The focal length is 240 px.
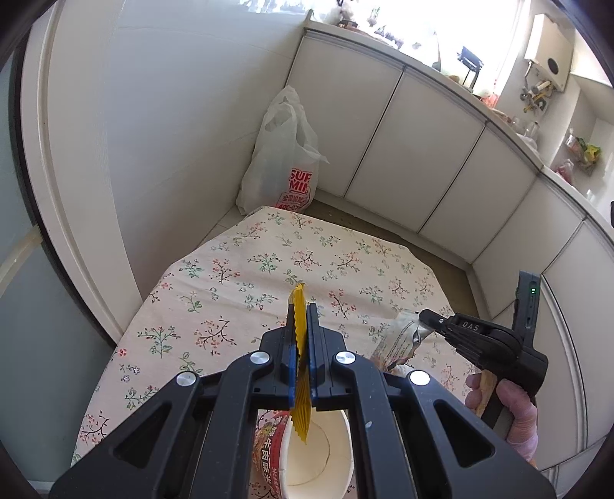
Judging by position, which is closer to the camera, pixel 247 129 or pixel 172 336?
pixel 172 336

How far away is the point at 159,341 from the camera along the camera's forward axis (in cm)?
24.2

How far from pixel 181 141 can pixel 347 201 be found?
0.794 meters

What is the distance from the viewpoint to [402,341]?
0.248 metres

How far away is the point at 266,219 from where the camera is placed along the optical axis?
18.88 inches

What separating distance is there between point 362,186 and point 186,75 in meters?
0.825

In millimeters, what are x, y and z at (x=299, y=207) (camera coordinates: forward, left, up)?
(894, 13, 176)

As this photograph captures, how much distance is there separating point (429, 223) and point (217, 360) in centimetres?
106.1

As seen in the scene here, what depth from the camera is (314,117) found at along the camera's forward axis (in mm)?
818

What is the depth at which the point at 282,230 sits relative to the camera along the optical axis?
0.472 meters

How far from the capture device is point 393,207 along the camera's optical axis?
1003mm

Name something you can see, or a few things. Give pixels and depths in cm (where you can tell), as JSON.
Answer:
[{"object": "open instant-noodle cup", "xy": [307, 456], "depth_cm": 17.1}, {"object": "yellow packet", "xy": [299, 369]}]

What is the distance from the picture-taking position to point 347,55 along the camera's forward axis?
0.628m

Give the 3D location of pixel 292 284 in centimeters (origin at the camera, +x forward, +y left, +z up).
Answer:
(38.4, 1.7, -5.0)

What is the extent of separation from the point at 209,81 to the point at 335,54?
1.852 ft

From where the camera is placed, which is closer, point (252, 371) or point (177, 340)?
point (252, 371)

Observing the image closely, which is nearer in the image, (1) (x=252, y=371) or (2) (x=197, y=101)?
(1) (x=252, y=371)

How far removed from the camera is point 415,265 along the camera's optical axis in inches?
21.14
